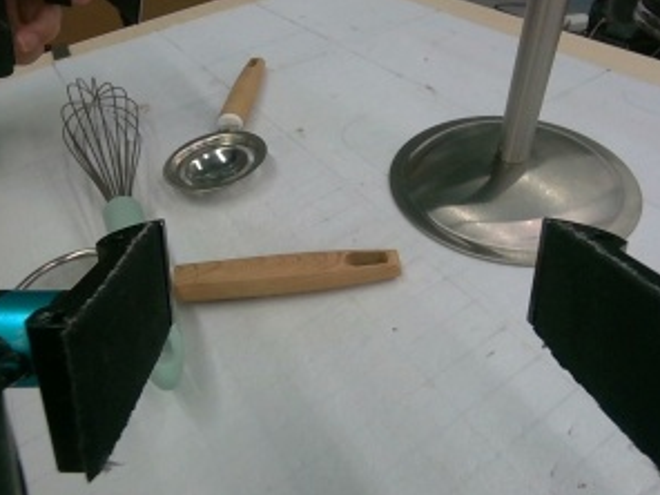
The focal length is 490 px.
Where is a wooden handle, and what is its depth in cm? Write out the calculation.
Pixel: (313, 270)
Opposite edges: (285, 254), (288, 292)
Apparent size = √((288 − 285)² + (292 − 254)²) = 38 px
Real size ≈ 2.0 cm
Depth = focal length × real size ÷ apparent size = 490 × 2.0 ÷ 38 = 25.8 cm
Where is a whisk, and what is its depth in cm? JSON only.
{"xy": [99, 112], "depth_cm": 44.1}
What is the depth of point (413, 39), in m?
0.482
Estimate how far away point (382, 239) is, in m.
0.280
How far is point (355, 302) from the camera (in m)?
0.249
